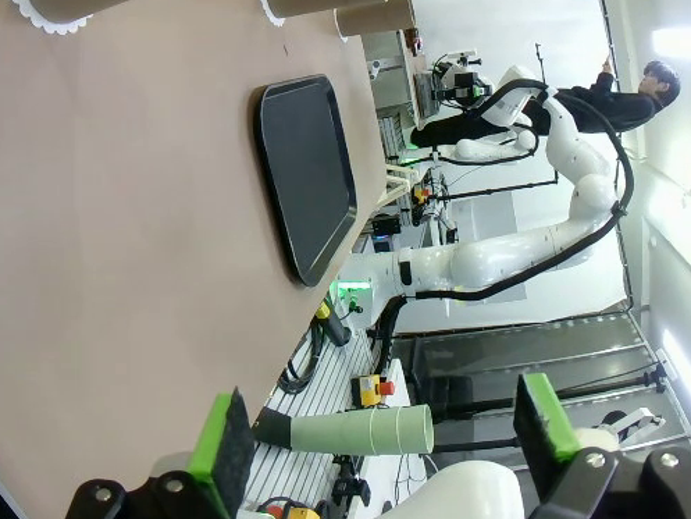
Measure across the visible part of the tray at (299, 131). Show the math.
Real span ≈ 27.3 cm
Opposite edges: (288, 82), (327, 267)
Span in the image = √((327 - 288)² + (267 - 82)²) = 189 px
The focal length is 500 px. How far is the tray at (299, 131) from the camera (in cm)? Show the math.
Depth = focal length × real span / span in the image = 500 × 27.3 / 189 = 72.2 cm
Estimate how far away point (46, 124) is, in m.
0.250
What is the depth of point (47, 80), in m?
0.252
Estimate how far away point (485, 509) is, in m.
0.443
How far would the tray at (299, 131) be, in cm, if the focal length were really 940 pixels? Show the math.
Depth = focal length × real span / span in the image = 940 × 27.3 / 189 = 135.8 cm
